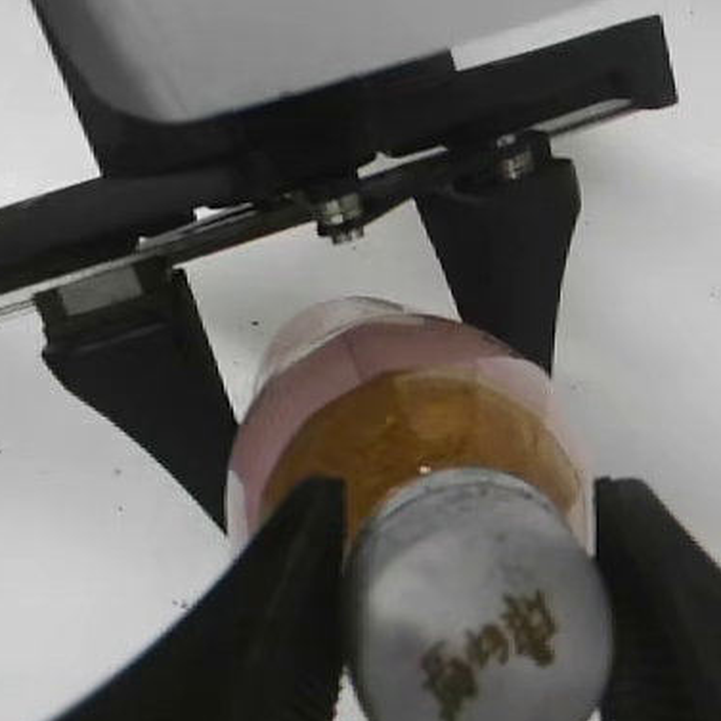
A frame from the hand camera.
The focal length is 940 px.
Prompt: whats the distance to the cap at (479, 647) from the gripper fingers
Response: approx. 0.025 m

